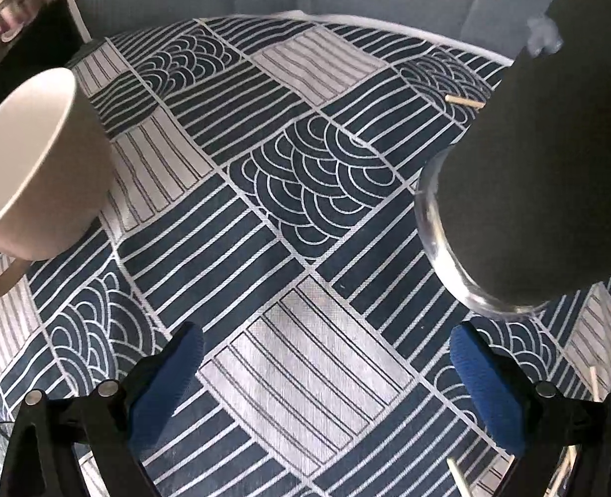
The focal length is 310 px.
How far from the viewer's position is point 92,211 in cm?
13.9

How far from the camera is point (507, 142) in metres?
0.088

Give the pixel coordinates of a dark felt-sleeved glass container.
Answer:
[570,153]

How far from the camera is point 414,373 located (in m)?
0.132

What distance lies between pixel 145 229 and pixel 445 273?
15.9 cm

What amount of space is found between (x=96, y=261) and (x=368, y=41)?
254 mm

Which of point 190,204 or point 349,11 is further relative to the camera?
point 349,11

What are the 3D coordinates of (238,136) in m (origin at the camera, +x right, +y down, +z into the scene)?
(-0.040, -0.066, 0.170)

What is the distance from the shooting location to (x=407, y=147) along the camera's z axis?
17.3cm

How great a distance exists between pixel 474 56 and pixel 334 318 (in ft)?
0.883

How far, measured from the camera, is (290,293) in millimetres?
142

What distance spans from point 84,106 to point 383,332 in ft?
0.600

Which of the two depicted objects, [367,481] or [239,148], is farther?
[239,148]

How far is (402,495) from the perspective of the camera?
11.0 centimetres

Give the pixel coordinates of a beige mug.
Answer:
(32, 163)

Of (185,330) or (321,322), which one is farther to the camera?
(321,322)

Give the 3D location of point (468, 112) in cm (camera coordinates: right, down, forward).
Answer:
(12.1, -10.2, 19.0)

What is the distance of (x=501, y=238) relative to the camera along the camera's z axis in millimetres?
107

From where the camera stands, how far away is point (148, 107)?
17.7cm
